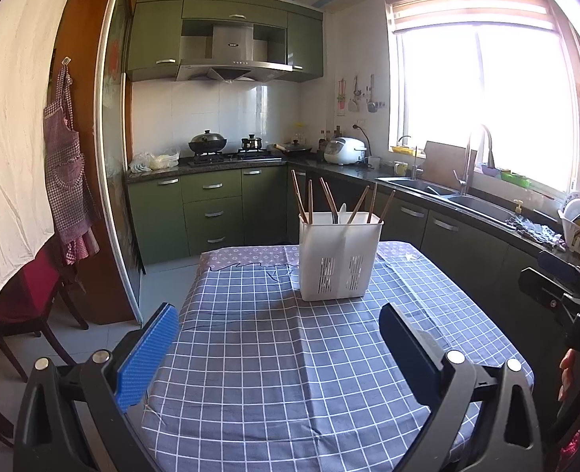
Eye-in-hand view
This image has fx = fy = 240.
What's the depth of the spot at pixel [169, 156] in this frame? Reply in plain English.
Roughly 1.71 m.

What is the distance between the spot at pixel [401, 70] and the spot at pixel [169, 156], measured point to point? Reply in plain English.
That's roughly 1.99 m.

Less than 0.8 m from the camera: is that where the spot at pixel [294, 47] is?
no

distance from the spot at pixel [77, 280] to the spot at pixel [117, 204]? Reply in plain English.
They're about 0.53 m apart.

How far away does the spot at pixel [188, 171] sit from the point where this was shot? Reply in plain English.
The spot at pixel [188, 171] sits about 1.61 m away.

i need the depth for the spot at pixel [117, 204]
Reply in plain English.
1.19 m, roughly.

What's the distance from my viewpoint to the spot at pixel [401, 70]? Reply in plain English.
Its depth is about 1.46 m.

